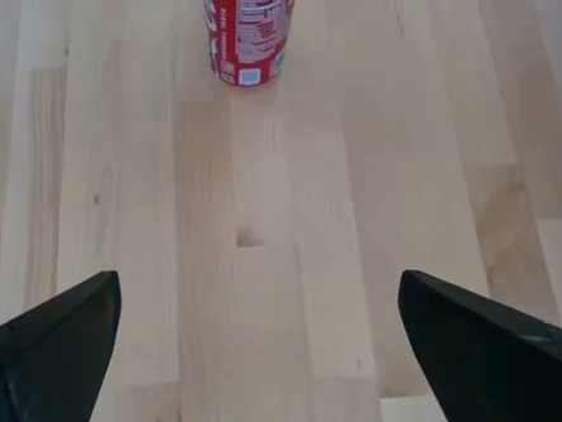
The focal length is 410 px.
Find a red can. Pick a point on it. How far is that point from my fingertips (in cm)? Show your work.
Where the fingertips would meet: at (263, 299), depth ≈ 10.9 cm
Red can: at (246, 23), depth ≈ 27.8 cm
Forward = object depth - fingertip depth = 27.8 - 10.9 = 16.9 cm
Right of the fingertips ≈ 0.5 cm
Down from the fingertips ≈ -15.7 cm
Straight-line distance = √(forward² + right² + down²) = √(16.9² + 0.5² + (-15.7)²) = 23.1 cm
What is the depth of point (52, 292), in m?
0.314
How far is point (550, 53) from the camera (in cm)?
36.0
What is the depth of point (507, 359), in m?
0.074
